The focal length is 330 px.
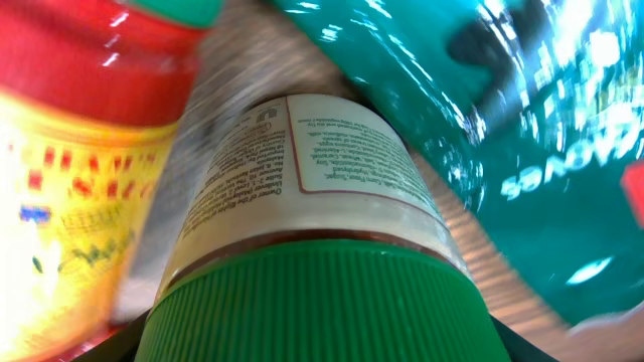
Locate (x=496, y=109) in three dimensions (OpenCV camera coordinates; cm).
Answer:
(4.7, -1.9, 8.6)

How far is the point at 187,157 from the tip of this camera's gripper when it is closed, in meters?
0.064

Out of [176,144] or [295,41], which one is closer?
[295,41]

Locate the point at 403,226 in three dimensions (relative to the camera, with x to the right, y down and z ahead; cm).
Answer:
(1.4, 0.8, 5.5)

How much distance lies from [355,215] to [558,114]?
0.071 m

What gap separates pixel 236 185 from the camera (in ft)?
0.201

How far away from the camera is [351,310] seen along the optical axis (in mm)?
42

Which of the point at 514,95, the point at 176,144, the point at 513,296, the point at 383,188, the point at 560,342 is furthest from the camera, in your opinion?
the point at 560,342

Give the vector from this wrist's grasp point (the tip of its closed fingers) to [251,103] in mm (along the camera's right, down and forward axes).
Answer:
(-21, -59, 6)

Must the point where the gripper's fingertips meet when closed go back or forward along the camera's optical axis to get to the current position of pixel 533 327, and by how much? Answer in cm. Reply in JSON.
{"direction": "forward", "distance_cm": 8.7}

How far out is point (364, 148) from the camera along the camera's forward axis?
68mm

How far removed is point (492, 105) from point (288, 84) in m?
0.055

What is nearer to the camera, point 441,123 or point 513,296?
point 441,123

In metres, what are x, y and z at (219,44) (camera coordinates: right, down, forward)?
(-0.027, -0.038, 0.090)

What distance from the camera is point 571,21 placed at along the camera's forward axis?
2.89 inches

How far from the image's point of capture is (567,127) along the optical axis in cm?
8.9

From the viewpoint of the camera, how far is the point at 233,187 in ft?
0.200

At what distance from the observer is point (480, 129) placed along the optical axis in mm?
90

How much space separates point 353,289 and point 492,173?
2.96 inches

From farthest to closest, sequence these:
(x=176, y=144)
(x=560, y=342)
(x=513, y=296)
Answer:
(x=560, y=342) > (x=513, y=296) > (x=176, y=144)

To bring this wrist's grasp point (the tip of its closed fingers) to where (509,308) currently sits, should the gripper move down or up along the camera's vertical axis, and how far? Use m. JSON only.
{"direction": "down", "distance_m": 0.032}

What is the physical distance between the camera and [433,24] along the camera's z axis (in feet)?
0.242

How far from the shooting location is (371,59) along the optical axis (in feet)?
0.258

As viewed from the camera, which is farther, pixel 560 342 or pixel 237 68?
pixel 560 342

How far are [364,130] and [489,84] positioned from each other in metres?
0.036

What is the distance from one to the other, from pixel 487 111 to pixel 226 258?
0.249 ft
